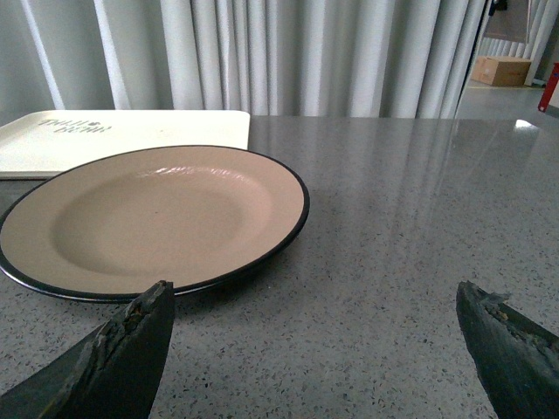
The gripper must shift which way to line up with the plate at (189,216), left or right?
left

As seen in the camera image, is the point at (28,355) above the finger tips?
no

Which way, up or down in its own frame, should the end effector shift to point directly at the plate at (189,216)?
down

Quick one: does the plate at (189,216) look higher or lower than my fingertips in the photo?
higher

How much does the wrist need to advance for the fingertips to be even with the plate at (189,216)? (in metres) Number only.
0.193

